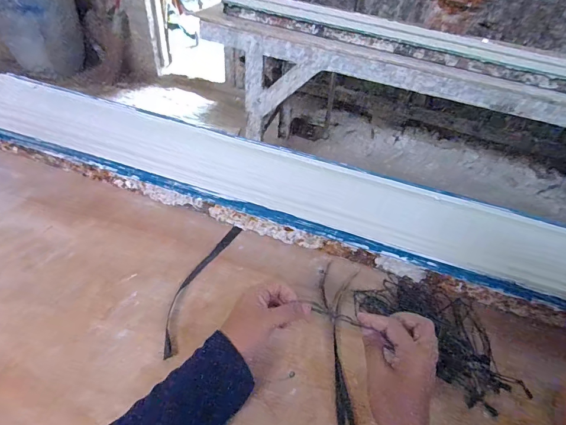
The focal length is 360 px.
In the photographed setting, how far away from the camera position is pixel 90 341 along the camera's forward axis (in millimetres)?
430

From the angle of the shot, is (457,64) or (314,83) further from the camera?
(314,83)

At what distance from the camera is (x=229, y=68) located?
8.389 ft

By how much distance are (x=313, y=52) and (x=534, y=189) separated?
1.745m

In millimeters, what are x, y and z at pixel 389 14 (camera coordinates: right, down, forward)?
(631, -1172, 2107)

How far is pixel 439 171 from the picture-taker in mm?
2358

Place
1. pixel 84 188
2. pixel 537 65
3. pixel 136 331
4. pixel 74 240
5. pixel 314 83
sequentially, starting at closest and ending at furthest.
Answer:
pixel 136 331
pixel 74 240
pixel 84 188
pixel 537 65
pixel 314 83

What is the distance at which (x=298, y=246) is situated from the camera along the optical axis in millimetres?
580

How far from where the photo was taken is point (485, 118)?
7.231 feet

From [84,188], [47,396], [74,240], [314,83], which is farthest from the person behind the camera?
[314,83]

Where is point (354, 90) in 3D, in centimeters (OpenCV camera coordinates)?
(47.3, -80.3, 235.0)

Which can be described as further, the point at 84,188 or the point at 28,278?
the point at 84,188

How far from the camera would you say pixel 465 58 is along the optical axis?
4.122ft

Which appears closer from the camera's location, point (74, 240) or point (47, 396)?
point (47, 396)

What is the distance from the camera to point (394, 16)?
2.082 metres

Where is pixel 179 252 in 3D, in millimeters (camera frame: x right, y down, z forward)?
(-159, 61, 544)

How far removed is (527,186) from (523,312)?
2.118m

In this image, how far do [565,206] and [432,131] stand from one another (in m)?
0.880

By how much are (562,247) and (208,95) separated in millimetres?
2482

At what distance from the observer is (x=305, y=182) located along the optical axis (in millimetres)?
639

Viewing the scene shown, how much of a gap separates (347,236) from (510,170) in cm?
221.9

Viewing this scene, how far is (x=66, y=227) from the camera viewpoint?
21.89 inches

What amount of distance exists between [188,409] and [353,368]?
196 mm
